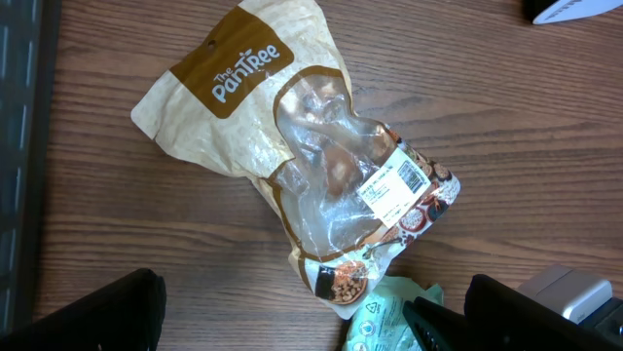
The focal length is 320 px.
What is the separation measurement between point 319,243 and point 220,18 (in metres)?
0.183

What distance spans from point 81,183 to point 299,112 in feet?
0.550

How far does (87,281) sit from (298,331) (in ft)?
0.553

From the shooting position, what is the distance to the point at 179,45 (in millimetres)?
234

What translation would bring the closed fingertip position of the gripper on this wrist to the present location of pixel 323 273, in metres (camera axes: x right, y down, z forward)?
(0.009, 0.037, 0.135)

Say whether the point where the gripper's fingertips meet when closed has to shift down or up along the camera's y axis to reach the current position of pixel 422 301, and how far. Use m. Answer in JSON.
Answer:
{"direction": "down", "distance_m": 0.063}

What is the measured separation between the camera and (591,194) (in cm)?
30.9

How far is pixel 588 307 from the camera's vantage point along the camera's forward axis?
0.457 feet

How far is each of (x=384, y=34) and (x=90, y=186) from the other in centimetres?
25.8

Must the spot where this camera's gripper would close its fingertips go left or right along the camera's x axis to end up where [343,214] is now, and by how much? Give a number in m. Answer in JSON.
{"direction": "right", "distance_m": 0.023}

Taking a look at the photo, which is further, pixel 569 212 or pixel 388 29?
pixel 569 212

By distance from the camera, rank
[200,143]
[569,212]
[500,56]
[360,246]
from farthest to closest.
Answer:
[569,212]
[500,56]
[360,246]
[200,143]

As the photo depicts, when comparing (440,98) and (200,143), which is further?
(440,98)

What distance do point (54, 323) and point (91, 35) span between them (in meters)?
0.232

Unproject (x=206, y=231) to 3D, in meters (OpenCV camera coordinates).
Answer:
(-0.083, 0.043, 0.248)

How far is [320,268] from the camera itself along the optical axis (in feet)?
0.753

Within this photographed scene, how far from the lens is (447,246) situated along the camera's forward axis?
28.5 cm

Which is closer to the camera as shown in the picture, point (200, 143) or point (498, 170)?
point (200, 143)

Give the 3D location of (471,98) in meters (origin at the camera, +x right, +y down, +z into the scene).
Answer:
(0.141, -0.068, 0.279)

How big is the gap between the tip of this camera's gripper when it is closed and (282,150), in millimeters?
124

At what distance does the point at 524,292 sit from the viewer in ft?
0.510

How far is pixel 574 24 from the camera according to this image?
291mm

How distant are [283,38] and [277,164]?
0.281 feet

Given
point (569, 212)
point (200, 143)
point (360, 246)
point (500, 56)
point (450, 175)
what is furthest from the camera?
point (569, 212)

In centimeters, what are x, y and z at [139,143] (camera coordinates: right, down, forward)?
(-12.9, -2.4, 23.4)

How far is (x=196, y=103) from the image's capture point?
204 millimetres

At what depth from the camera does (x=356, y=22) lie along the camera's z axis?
256 mm
